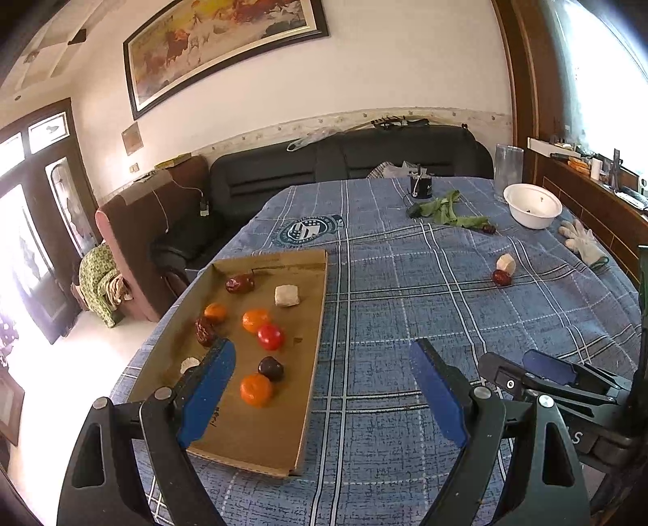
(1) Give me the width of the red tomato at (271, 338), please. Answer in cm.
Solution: 3.1
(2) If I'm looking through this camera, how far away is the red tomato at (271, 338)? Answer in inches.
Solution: 10.3
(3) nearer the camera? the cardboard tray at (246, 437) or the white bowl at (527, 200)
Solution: cardboard tray
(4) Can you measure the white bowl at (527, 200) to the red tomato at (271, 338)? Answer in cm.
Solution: 61.2
